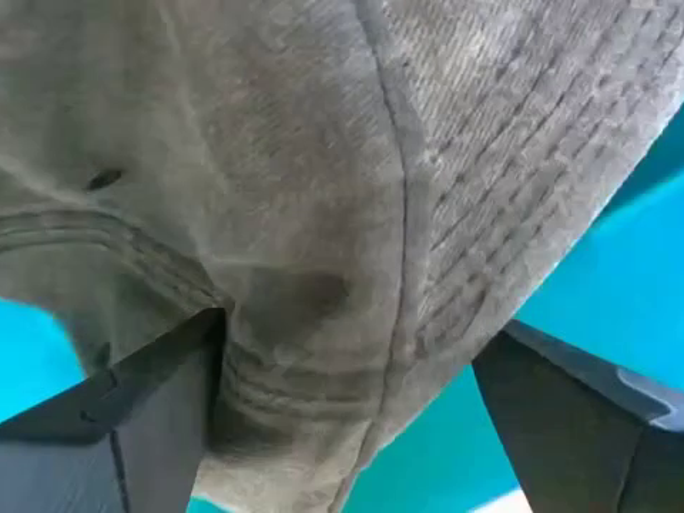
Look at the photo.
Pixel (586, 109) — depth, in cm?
Somewhere near 8.1 cm.
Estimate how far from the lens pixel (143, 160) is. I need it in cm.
Roughly 9.7 cm.
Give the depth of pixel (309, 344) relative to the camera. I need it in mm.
About 83 mm from the camera.
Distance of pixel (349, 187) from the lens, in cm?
About 7.4 cm from the camera.
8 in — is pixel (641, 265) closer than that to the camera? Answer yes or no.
yes
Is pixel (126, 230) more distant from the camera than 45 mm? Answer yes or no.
yes
